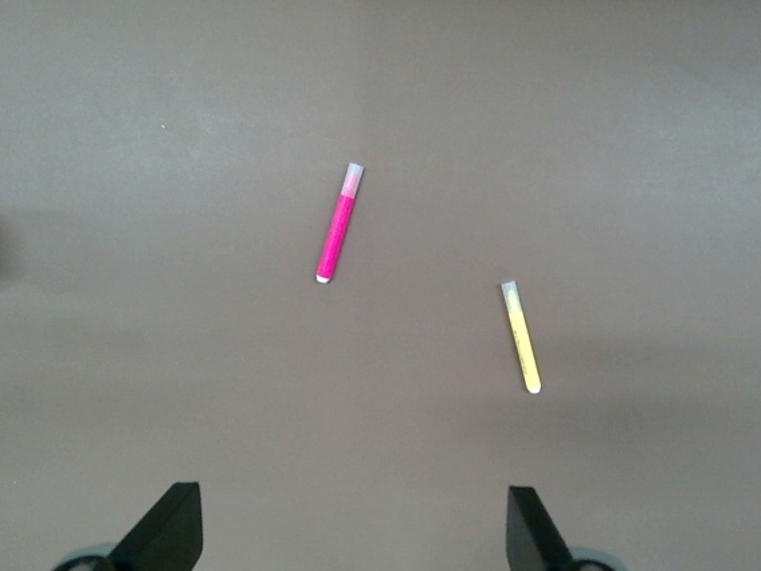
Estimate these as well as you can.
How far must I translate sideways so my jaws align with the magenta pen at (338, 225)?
left 0.046 m
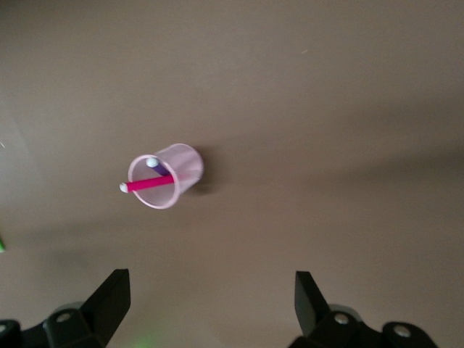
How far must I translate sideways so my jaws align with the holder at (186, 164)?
left 0.064 m
